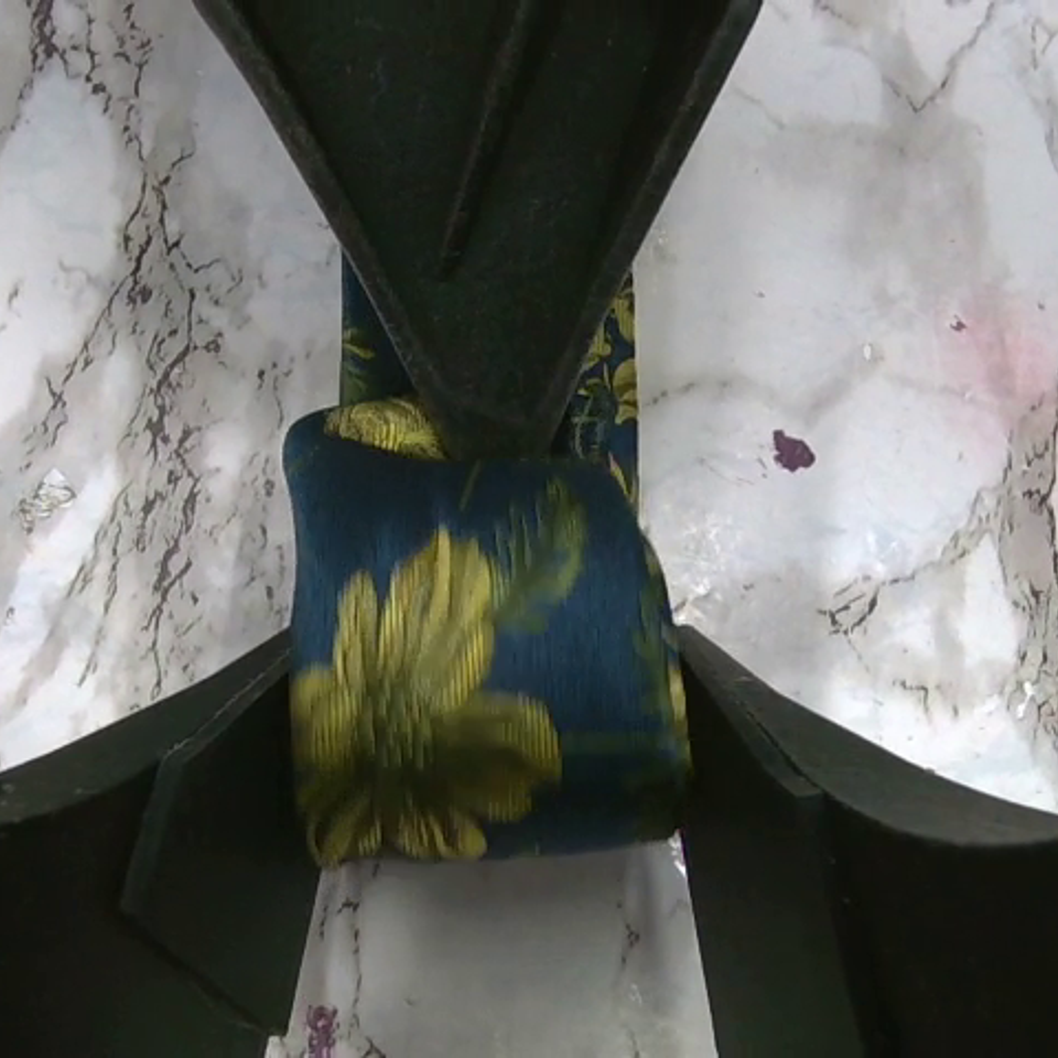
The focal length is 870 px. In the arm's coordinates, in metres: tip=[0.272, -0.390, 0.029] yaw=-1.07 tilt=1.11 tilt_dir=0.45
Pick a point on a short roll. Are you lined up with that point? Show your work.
Short roll: pixel (474, 662)
Going straight down, the gripper lands at: (487, 648)
Error right in the image: about -0.005 m
Error up in the image: about -0.007 m
Image right, in the arm's axes = (cos(yaw), sin(yaw)) = (cos(-1.07), sin(-1.07)) = (0.480, -0.877)
Image up, in the arm's axes = (-sin(yaw), cos(yaw)) = (0.877, 0.480)
Move = error right * image right + error up * image up = -0.005 * (0.480, -0.877) + (-0.007) * (0.877, 0.480) = (-0.009, 0.001) m
New position = tip + move = (0.272, -0.390) + (-0.009, 0.001) = (0.263, -0.389) m
Distance to move = sqrt((-0.009)^2 + 0.001^2) = 0.009 m
Lined up (within 0.02 m)? 0.009 < 0.02, so yes
